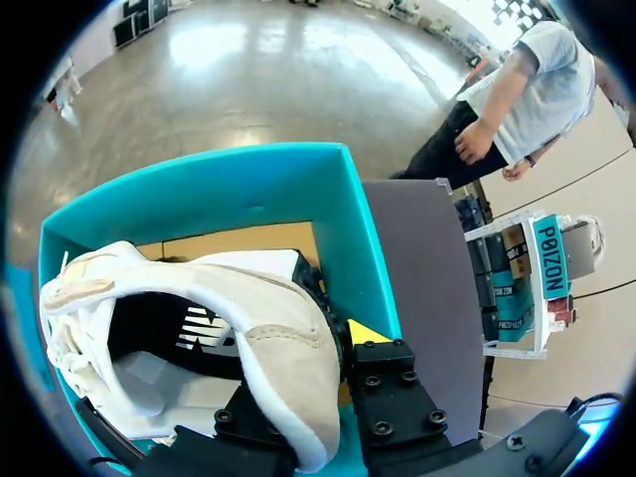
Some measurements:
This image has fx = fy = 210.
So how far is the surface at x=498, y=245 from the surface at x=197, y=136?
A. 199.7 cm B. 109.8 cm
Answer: A
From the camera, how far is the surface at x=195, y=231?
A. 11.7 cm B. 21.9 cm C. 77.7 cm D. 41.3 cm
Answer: B
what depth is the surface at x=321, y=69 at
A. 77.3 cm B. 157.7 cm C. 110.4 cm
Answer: B
